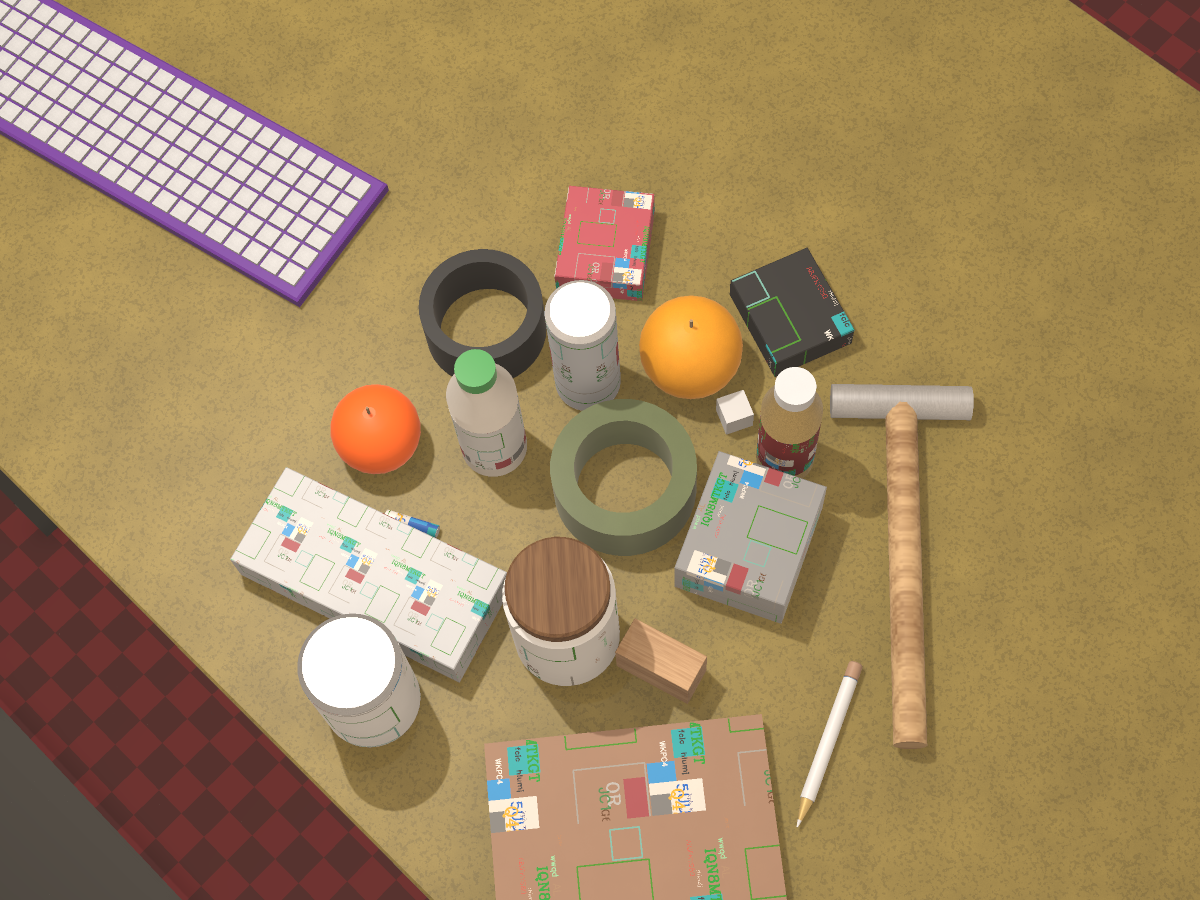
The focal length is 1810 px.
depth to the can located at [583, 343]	1.34 m
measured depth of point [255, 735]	2.34 m
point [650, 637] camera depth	1.34 m
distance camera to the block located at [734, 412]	1.43 m
